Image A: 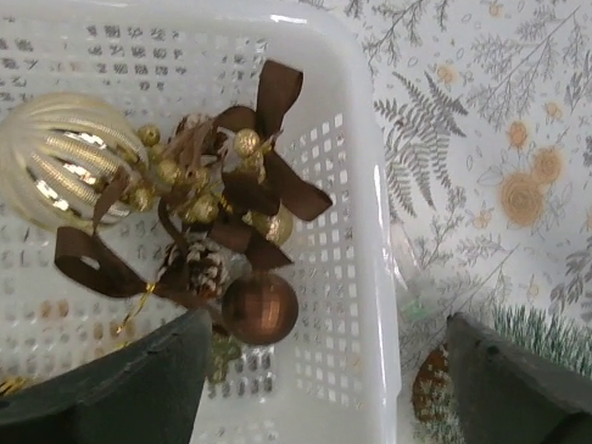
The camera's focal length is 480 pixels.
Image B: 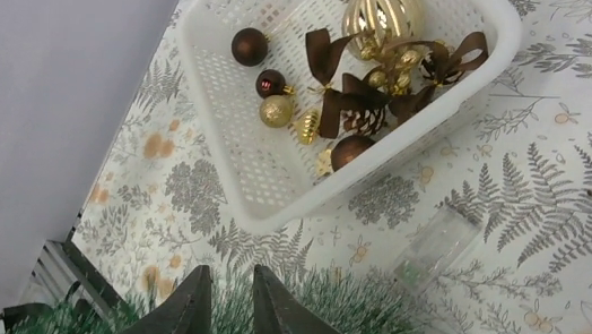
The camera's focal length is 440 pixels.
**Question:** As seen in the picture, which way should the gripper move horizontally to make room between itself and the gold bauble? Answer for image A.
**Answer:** right

